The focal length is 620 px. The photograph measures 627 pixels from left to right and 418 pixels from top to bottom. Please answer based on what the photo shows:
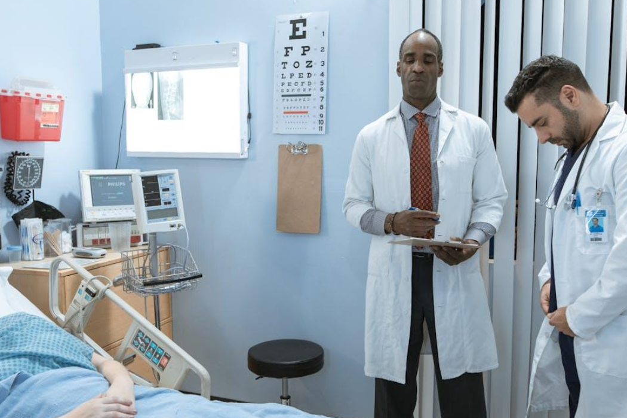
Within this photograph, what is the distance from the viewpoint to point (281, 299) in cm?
303

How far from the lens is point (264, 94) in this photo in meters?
2.97

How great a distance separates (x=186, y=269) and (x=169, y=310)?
51 cm

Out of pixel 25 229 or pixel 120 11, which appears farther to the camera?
pixel 120 11

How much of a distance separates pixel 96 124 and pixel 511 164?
83.0 inches

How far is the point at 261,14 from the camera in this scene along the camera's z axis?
2941 mm

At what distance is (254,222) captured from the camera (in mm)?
3048

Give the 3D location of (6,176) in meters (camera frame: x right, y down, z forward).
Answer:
(-1.38, -0.15, 2.72)

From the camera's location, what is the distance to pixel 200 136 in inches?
120

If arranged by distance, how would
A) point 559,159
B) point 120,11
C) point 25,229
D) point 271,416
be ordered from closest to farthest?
1. point 271,416
2. point 559,159
3. point 25,229
4. point 120,11

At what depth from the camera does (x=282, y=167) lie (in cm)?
294

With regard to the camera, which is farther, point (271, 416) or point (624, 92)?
point (624, 92)

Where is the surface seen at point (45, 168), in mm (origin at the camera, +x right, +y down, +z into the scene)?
(-1301, -197, 2943)

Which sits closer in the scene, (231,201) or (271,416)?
(271,416)

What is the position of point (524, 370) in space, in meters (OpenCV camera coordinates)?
(0.87, 0.67, 2.59)

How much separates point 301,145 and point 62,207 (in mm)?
1259

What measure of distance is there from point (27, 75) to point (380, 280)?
185 cm

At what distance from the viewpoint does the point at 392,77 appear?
8.70 ft

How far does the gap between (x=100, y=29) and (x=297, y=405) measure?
7.23 feet

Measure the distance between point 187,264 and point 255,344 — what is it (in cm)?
53

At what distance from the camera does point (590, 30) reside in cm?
239

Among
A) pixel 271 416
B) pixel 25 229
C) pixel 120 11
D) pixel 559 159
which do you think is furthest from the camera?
pixel 120 11

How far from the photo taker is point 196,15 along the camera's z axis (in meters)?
3.06
